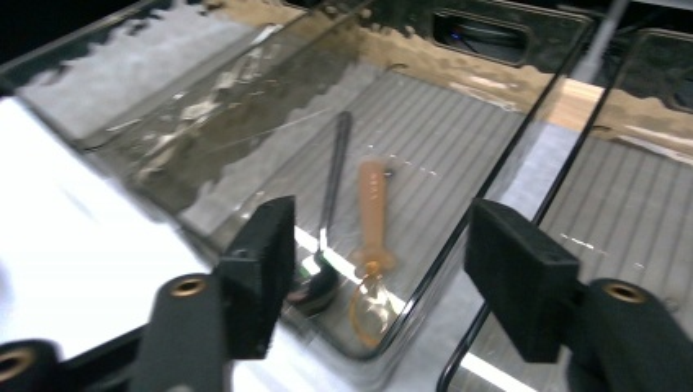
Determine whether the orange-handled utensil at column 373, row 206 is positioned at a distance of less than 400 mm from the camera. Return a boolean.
True
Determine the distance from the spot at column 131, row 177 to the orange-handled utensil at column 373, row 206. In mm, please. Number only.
143
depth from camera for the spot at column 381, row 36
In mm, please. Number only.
311
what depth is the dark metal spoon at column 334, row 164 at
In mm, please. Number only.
273
